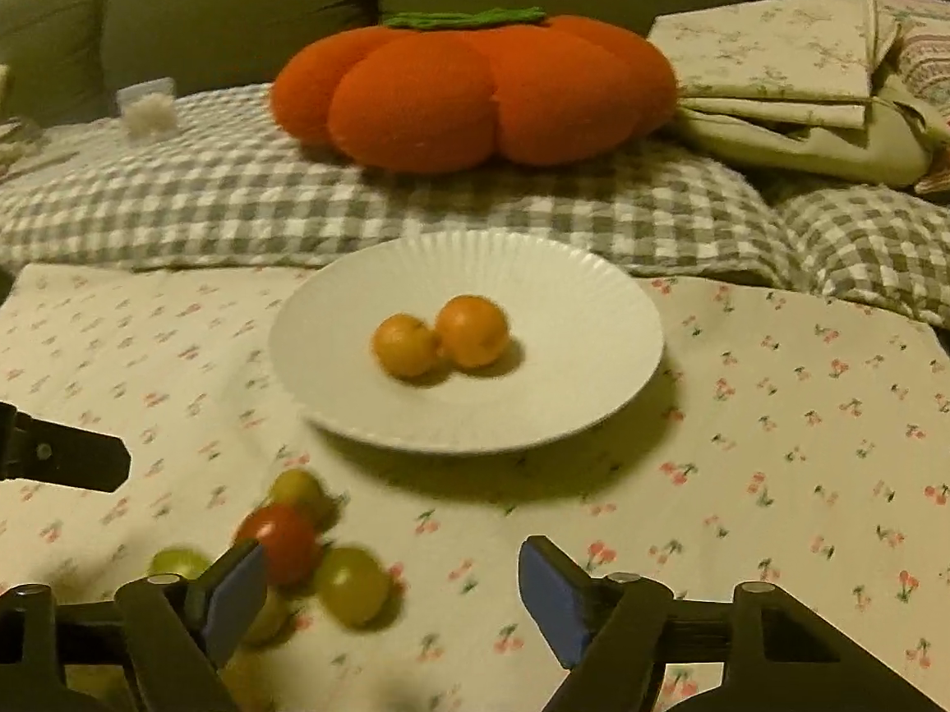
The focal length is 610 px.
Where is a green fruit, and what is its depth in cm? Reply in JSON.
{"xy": [354, 585], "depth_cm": 22.9}
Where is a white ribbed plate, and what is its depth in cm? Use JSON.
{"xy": [587, 329], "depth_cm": 34.0}
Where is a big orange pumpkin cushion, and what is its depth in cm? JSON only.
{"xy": [551, 89], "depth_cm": 38.7}
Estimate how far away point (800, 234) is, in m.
0.44
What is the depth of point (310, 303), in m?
0.36
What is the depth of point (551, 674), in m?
0.21
